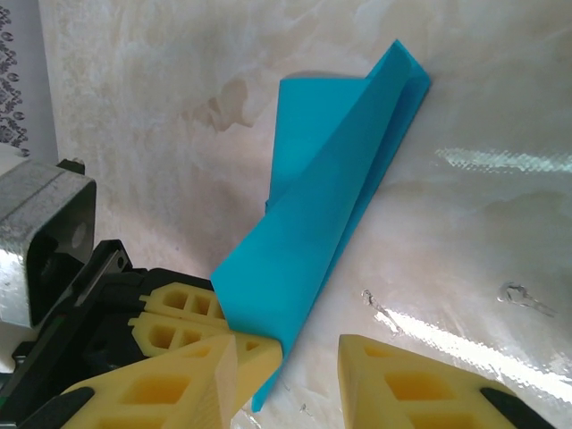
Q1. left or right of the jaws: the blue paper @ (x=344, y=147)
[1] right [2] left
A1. 1

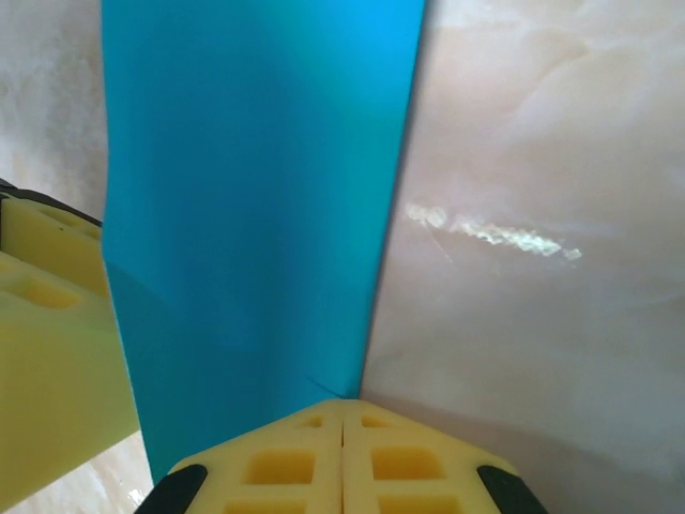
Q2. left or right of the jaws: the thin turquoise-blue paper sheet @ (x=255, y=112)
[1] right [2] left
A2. 2

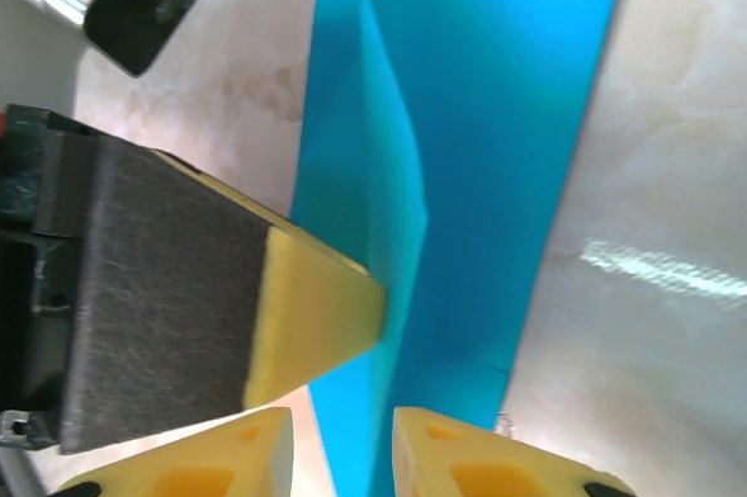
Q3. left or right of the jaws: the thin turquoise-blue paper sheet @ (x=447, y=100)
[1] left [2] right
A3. 2

